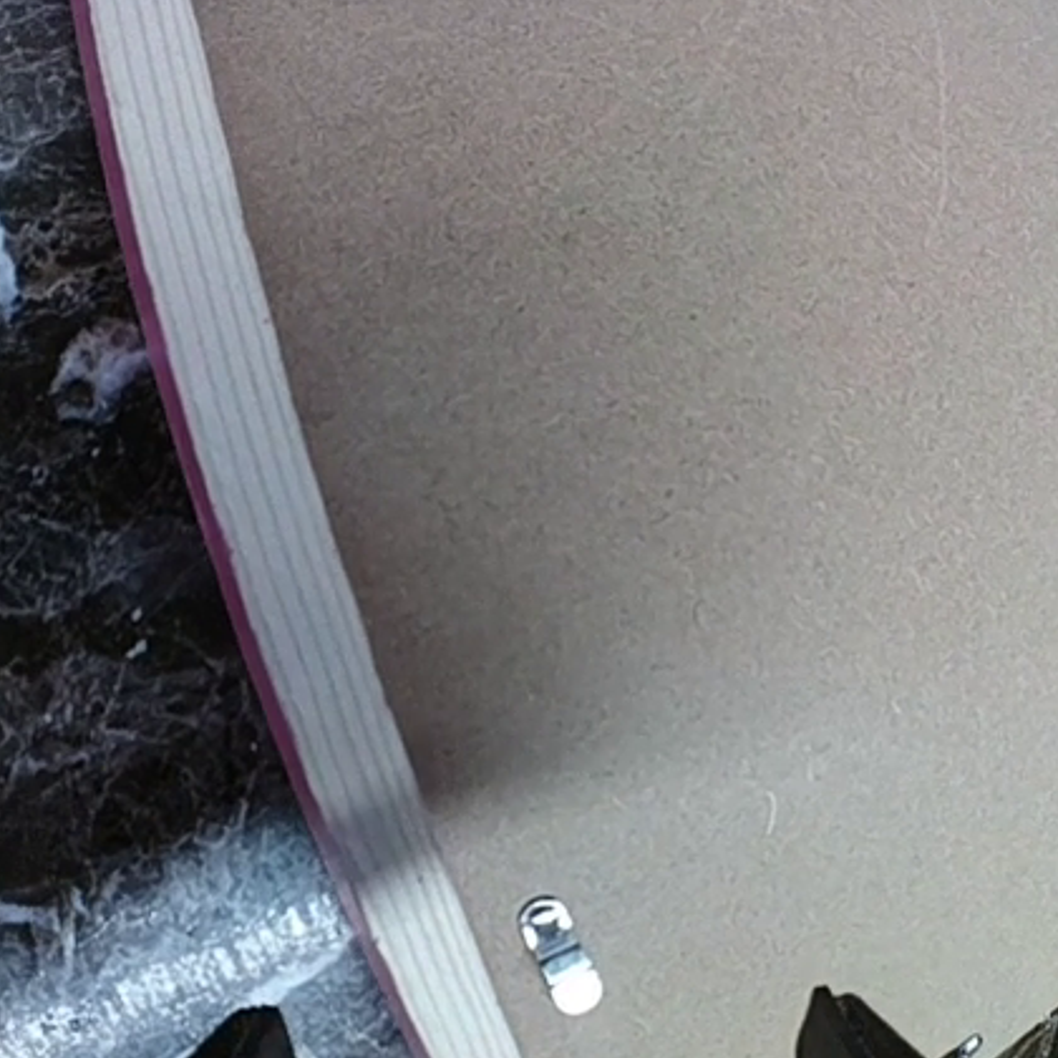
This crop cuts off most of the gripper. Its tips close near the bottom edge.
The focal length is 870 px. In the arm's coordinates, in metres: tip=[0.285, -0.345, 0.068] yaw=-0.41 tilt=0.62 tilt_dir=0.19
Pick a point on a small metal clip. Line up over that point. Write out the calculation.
Small metal clip: pixel (568, 973)
Spot straight below the gripper: (398, 908)
Offset right in the picture ≈ 0.036 m
Offset up in the picture ≈ -0.025 m
Picture right, in the arm's axes = (cos(yaw), sin(yaw)) = (cos(-0.41), sin(-0.41)) = (0.917, -0.399)
Picture up, in the arm's axes = (-sin(yaw), cos(yaw)) = (0.399, 0.917)
Move = offset right × picture right + offset up × picture up = 0.036 × (0.917, -0.399) + (-0.025) × (0.399, 0.917) = (0.023, -0.037) m
Target = tip + move = (0.285, -0.345) + (0.023, -0.037) = (0.308, -0.382) m
Length of the move = √(0.023² + (-0.037)²) = 0.044 m
Lined up already (within 0.02 m)? 0.044 ≥ 0.02, so no
